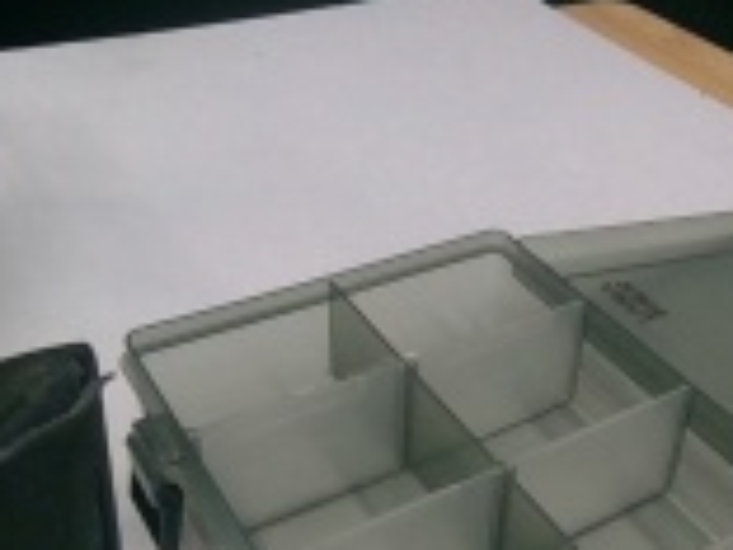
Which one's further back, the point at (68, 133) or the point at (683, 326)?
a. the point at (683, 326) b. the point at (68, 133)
b
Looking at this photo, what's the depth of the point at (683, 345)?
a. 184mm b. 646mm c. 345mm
c
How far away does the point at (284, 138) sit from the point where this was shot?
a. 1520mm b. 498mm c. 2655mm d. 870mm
b
